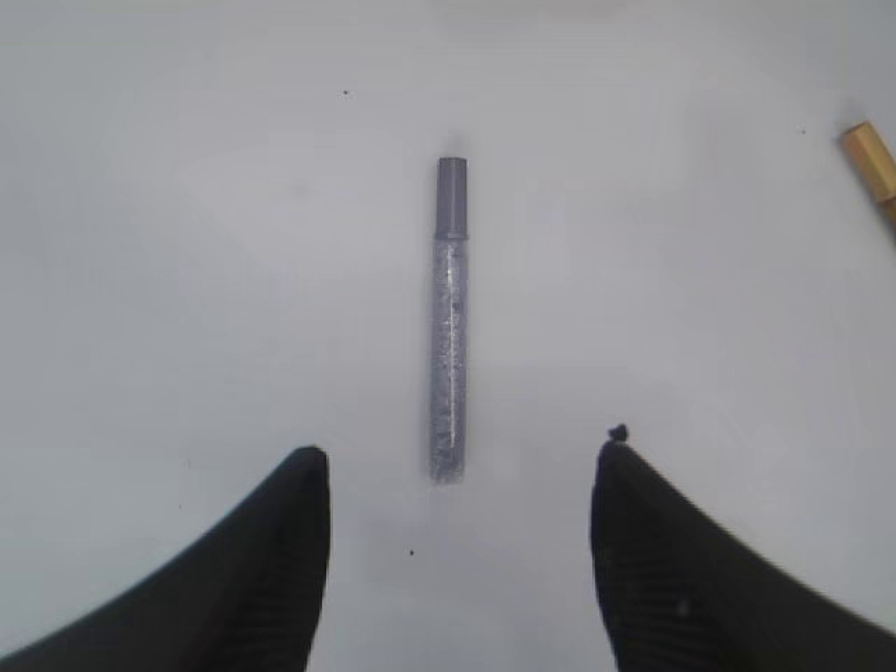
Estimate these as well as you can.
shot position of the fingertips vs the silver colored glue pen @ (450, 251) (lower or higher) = lower
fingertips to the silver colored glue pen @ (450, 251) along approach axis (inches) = 6.3
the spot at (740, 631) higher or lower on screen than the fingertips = lower
